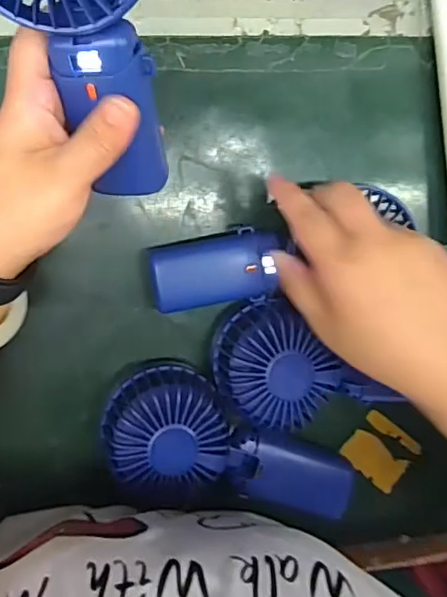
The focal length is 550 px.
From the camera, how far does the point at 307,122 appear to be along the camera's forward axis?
0.41 meters

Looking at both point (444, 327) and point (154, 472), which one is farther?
point (154, 472)

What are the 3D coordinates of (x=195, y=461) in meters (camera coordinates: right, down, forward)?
(-0.022, 0.100, 0.392)

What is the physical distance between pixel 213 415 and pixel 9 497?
0.525 ft

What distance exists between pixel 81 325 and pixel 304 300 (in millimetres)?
161

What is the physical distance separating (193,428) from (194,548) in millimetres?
91

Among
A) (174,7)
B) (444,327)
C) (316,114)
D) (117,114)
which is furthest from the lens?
(316,114)

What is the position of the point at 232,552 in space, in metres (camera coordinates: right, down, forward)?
(0.001, 0.118, 0.304)

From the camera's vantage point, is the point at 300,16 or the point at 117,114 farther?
the point at 300,16

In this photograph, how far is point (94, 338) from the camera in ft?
1.32

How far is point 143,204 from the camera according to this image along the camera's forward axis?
1.284 feet

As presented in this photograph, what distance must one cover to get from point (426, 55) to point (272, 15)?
12.3cm

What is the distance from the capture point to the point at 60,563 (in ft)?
0.92

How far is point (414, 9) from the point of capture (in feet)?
1.36

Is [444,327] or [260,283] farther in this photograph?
[260,283]

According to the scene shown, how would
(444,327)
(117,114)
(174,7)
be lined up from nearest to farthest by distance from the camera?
1. (117,114)
2. (444,327)
3. (174,7)

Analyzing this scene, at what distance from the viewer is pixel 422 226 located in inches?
17.73

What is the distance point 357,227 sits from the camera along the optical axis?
318 mm

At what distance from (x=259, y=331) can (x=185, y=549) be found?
13.9cm

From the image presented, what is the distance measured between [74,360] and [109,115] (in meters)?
0.22

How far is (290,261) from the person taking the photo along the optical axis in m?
0.35

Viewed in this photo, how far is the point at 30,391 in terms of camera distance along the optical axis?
1.310 feet

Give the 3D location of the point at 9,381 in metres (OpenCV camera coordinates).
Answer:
(-0.152, 0.055, 0.393)
